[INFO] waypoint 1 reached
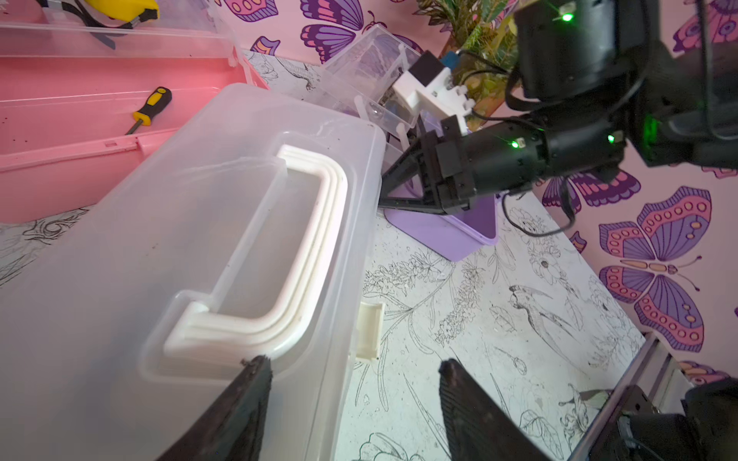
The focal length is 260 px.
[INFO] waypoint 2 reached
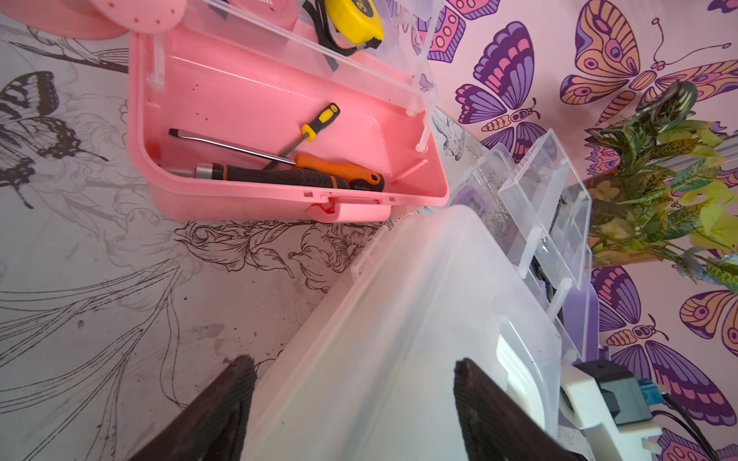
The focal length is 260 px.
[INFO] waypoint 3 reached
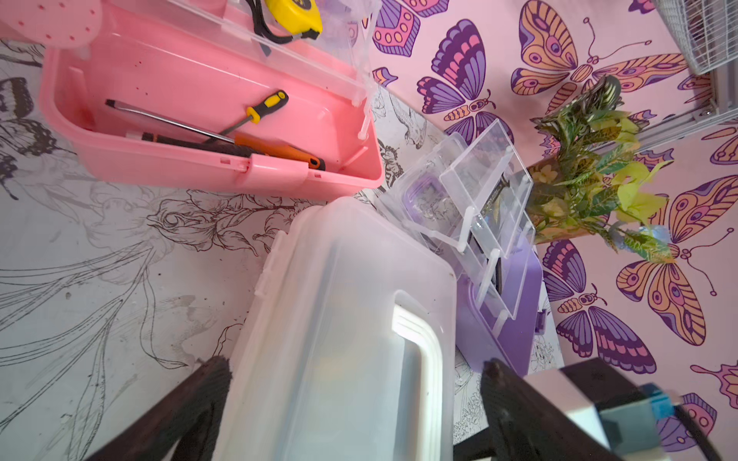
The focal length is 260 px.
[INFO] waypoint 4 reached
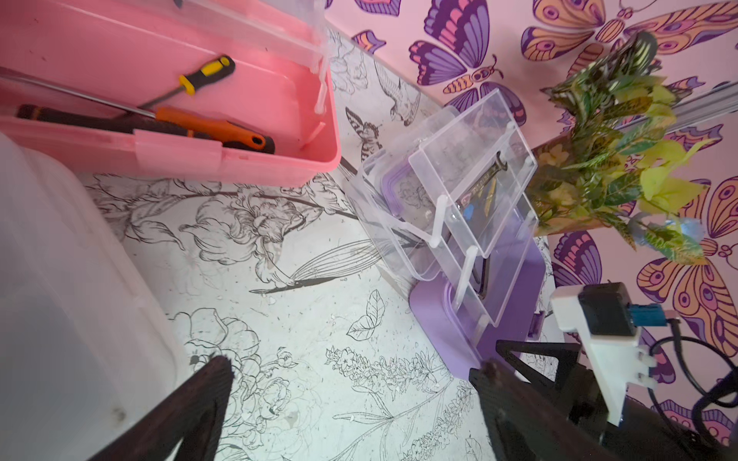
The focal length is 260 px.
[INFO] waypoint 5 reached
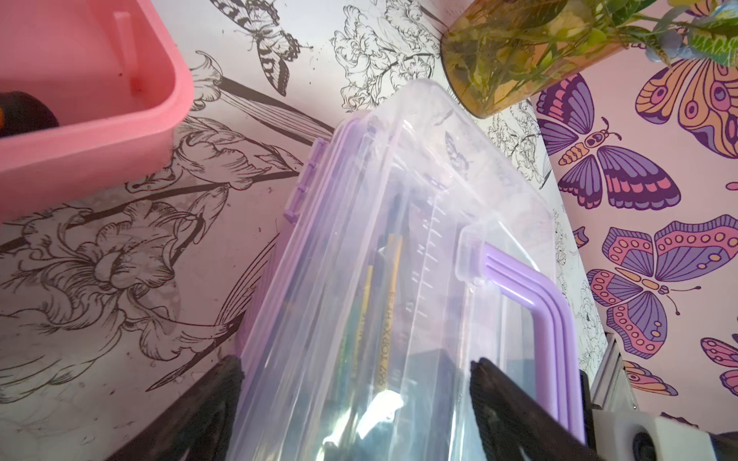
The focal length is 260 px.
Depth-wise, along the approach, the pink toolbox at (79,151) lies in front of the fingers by 3.1 centimetres.
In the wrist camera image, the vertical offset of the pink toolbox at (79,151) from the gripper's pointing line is 6.9 centimetres up.
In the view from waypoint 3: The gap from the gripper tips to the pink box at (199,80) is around 31.0 centimetres.
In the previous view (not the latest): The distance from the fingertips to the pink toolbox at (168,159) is 17.4 centimetres.
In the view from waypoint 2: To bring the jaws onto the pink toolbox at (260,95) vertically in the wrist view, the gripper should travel 8.0 centimetres up.
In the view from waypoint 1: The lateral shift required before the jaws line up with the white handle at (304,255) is 2.5 centimetres to the left.
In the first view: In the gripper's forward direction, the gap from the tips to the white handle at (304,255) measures 4.0 centimetres.
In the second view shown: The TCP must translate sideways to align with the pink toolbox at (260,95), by 9.8 centimetres to the left.
